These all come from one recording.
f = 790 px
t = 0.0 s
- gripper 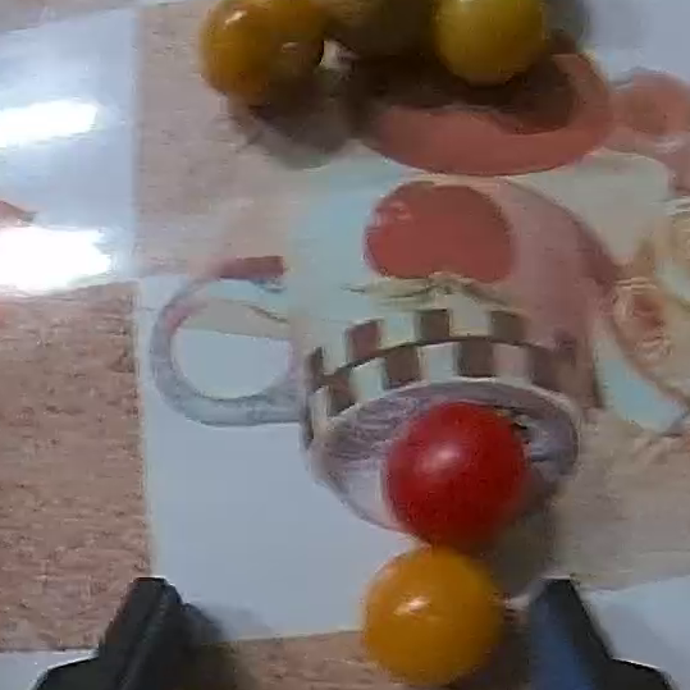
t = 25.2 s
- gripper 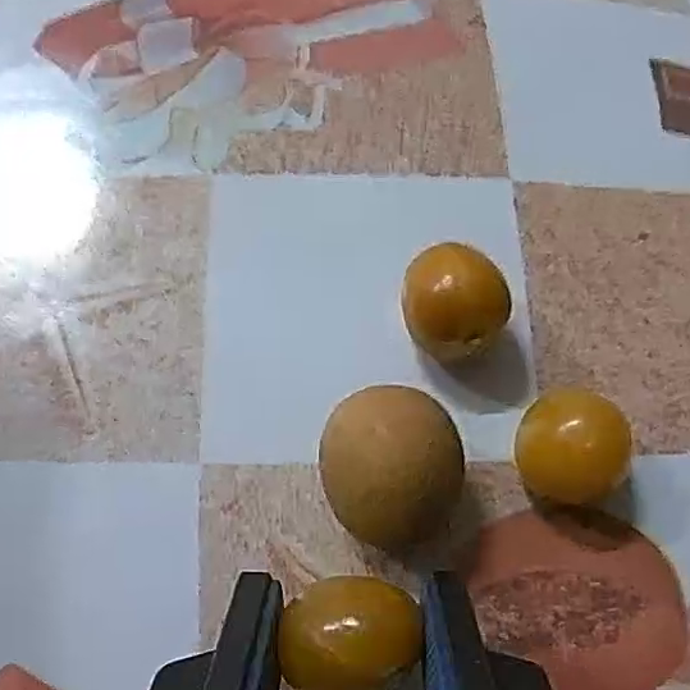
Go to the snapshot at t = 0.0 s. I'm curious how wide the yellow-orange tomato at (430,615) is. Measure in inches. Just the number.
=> 0.9
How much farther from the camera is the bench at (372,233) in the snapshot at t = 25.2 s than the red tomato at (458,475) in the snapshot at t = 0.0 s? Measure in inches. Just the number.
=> 2.0
